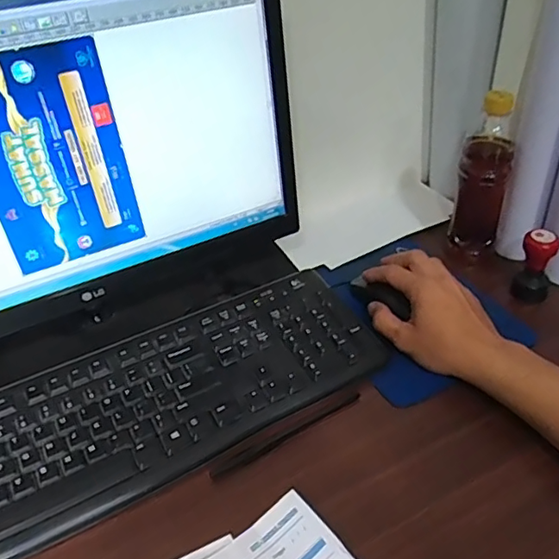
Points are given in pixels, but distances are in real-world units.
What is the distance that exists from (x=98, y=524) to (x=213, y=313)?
0.715 ft

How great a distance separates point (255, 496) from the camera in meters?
0.430

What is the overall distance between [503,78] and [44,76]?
473 mm

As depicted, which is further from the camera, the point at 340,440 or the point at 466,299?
the point at 466,299

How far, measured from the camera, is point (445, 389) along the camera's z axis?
0.498 m

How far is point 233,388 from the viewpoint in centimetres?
49.2

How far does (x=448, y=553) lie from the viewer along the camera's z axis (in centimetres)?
39.4

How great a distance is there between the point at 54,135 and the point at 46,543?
0.306m

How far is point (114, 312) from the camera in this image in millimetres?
598

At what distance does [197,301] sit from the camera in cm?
62.8

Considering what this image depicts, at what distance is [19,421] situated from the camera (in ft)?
1.551

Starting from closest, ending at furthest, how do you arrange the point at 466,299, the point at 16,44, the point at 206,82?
the point at 16,44, the point at 466,299, the point at 206,82

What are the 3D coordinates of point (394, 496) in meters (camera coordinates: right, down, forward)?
(0.088, 0.166, 0.424)

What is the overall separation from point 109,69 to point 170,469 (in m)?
0.477

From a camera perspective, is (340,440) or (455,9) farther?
(455,9)

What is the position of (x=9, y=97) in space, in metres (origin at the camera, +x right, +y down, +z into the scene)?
(-0.196, -0.132, 0.408)

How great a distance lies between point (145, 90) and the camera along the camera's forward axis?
67.8 centimetres

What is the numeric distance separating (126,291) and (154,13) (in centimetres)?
28.5

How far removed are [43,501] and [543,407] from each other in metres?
0.392

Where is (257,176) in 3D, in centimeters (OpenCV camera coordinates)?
(-2.7, -12.7, 68.6)

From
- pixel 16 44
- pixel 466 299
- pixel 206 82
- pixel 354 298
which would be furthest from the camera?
pixel 206 82

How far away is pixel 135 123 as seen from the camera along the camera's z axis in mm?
689

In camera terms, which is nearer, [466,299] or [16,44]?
[16,44]
